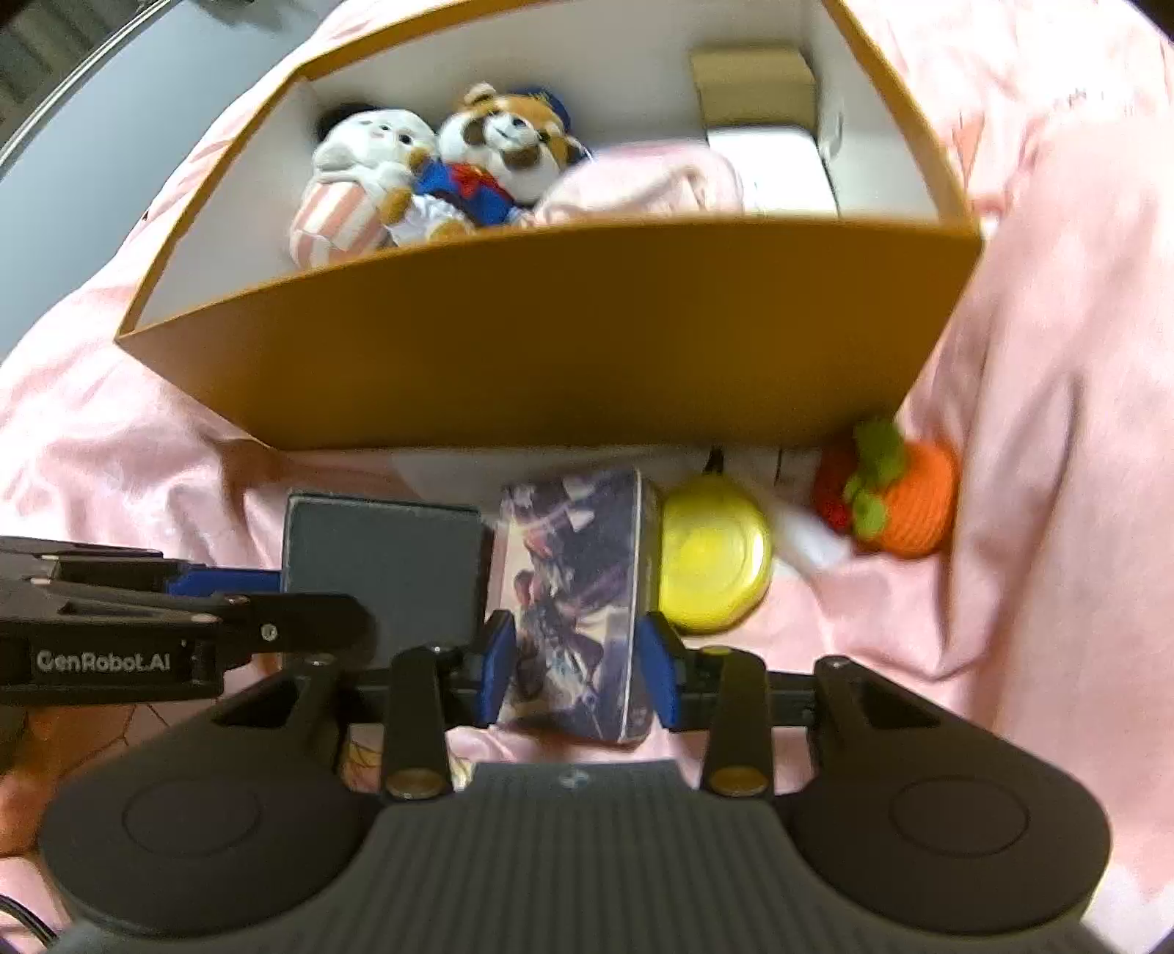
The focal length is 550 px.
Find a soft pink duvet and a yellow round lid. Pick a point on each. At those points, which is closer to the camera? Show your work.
Soft pink duvet: at (1037, 627), depth ~ 10.6 cm
Yellow round lid: at (715, 548), depth ~ 17.9 cm
Comparison: 10.6 < 17.9
Closer: soft pink duvet
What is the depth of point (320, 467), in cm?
24.7
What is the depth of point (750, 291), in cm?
12.3
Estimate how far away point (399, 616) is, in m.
0.175
